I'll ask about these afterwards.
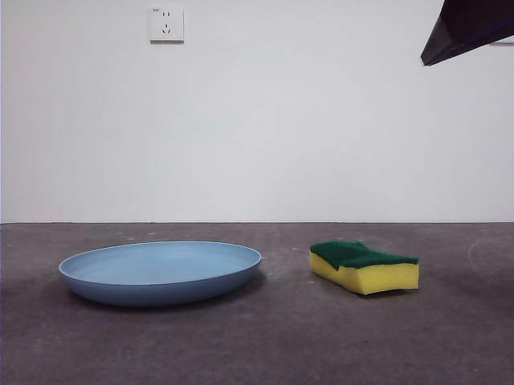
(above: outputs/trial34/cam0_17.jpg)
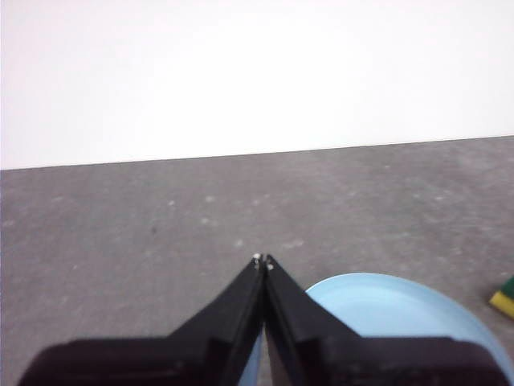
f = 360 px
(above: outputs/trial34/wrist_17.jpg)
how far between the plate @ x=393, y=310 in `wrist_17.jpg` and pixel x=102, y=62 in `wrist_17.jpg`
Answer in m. Somewhere around 0.64 m.
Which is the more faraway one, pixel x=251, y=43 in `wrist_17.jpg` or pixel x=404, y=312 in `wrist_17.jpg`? Pixel x=251, y=43 in `wrist_17.jpg` is the farther one.
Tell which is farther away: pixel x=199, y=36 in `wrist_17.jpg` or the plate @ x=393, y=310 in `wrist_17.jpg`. Pixel x=199, y=36 in `wrist_17.jpg` is the farther one.
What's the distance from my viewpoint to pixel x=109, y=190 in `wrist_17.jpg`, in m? Pixel x=109, y=190 in `wrist_17.jpg` sits about 0.66 m away.
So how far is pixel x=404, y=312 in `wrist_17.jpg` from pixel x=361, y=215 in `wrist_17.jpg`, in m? Looks like 0.22 m.
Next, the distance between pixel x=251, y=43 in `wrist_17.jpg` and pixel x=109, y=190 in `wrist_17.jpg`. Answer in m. roughly 0.40 m
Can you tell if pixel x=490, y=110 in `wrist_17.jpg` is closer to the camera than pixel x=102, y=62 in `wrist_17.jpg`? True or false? False.
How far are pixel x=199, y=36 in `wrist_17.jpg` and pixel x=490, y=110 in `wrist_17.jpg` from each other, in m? About 0.77 m.
